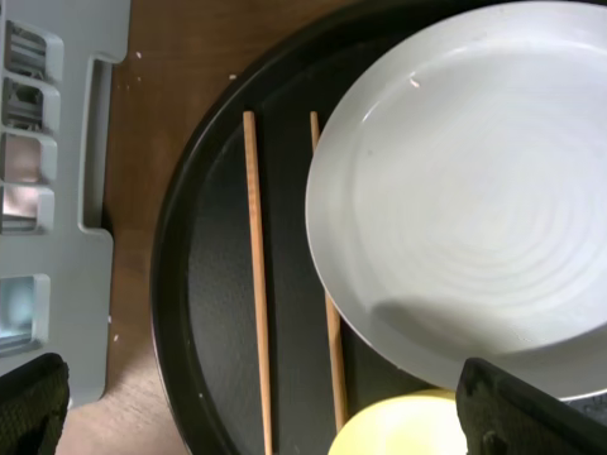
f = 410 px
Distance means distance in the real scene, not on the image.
Input: how far away is the spot at pixel (125, 152) from the spot at pixel (205, 194)
No need to be exact.
Output: about 11 cm
Input: What's the z-distance of the spot at pixel (417, 230) from the camera? No need to be exact.
Output: about 24 cm
Input: nearer the camera? the spot at pixel (205, 331) or the spot at pixel (576, 357)
Output: the spot at pixel (576, 357)
Input: Which is at a greater distance from the camera, the spot at pixel (385, 127) or the spot at pixel (205, 194)?
Output: the spot at pixel (205, 194)
Input: Distance of the spot at pixel (548, 301) from the lens? No need to be exact.
Output: about 21 cm
